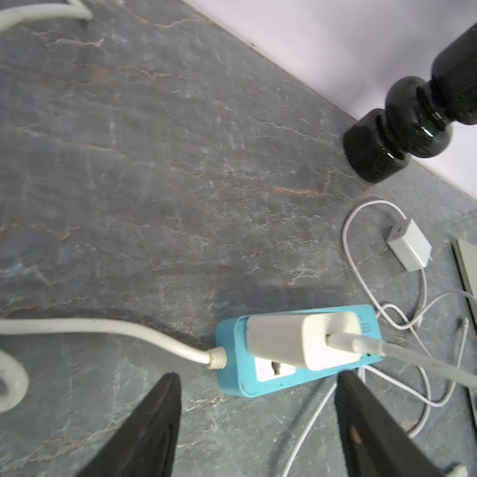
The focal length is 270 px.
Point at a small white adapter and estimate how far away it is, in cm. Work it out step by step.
Pixel: (407, 242)
Edges: (396, 255), (424, 235)
Apparent size = √((424 - 396)² + (255 - 235)²) = 34 px
True size ≈ 4.9 cm
Distance = focal length × true size / apparent size = 270 × 4.9 / 34 = 38.9 cm
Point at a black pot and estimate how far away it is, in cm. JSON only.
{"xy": [476, 83], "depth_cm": 27.6}
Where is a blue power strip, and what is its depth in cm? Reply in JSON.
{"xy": [238, 378], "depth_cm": 17.6}
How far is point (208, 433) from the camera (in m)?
0.183
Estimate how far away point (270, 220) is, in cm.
27.5
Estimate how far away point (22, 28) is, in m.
0.205
